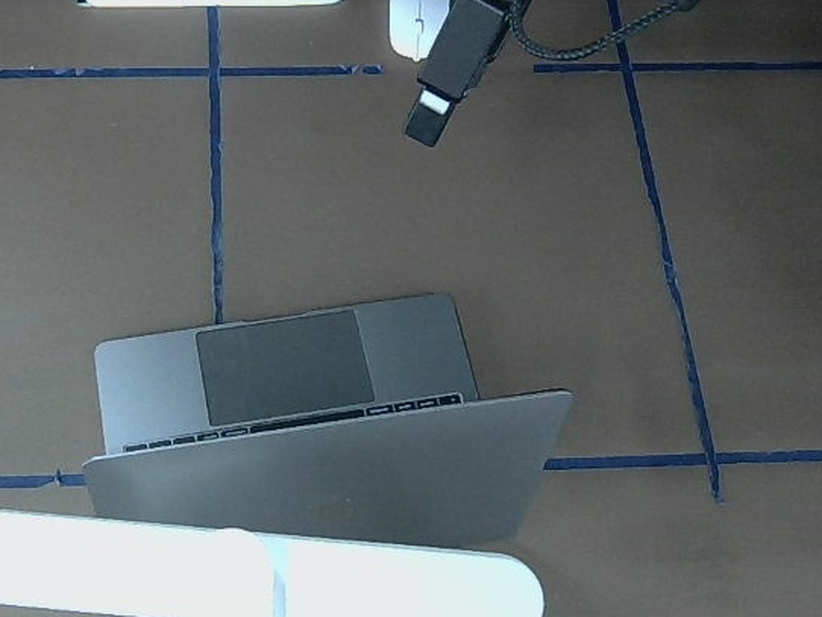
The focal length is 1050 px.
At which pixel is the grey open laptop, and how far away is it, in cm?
(379, 429), 64.1 cm
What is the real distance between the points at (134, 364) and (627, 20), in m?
0.607
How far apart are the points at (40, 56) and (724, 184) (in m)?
0.654
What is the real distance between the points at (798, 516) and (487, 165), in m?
0.400
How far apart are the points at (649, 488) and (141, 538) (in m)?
0.519
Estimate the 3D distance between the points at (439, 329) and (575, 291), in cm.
13.4
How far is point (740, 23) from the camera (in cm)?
105.5
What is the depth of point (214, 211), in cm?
93.1
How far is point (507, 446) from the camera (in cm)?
68.0
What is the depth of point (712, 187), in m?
0.969
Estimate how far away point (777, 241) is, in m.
0.949
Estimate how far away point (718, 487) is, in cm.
85.0
